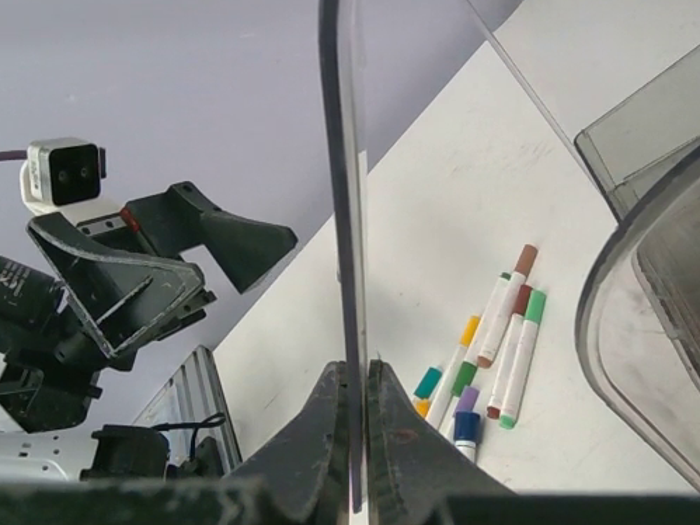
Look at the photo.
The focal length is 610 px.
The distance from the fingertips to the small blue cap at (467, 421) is 357 mm.
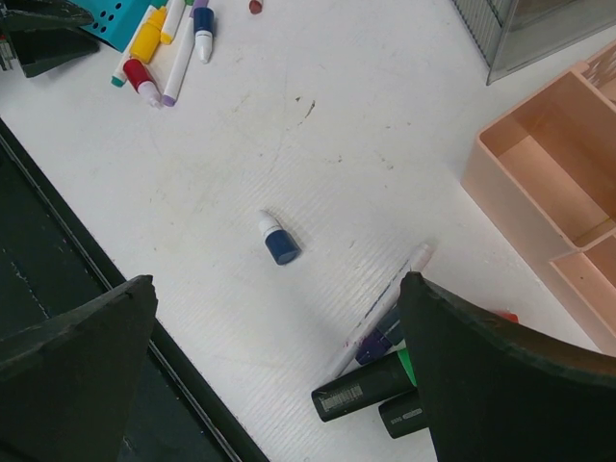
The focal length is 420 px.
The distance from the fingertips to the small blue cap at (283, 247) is 183 mm.
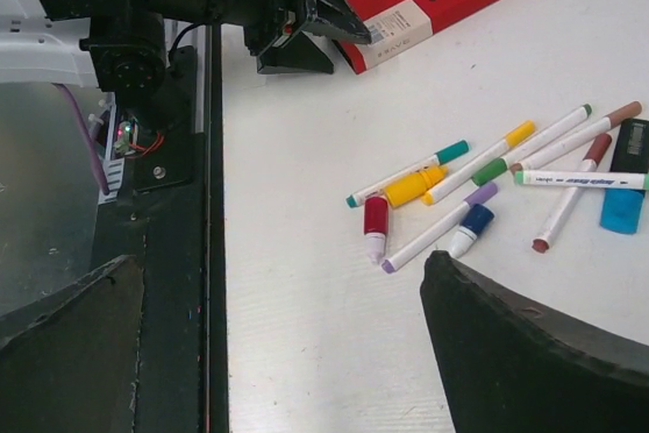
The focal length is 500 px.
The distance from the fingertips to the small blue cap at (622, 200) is 362 mm.
